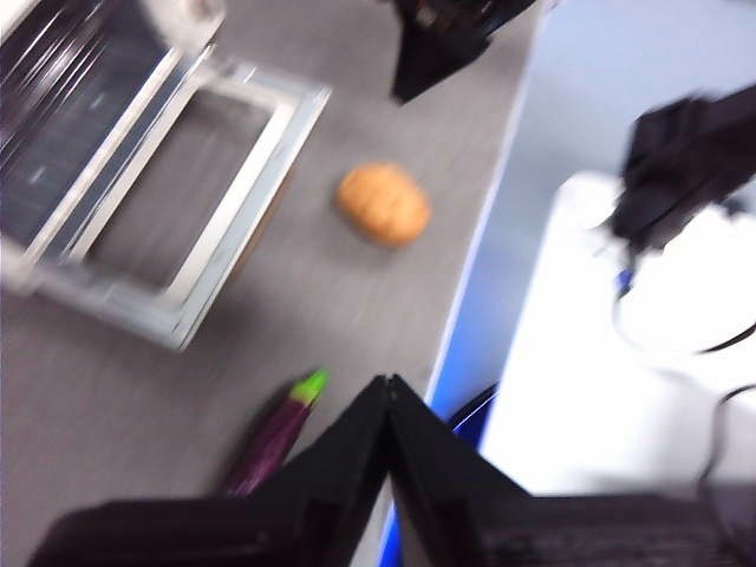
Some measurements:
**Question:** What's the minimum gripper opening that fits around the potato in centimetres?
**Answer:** 9.1 centimetres

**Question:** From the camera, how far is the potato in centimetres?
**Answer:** 48.5 centimetres

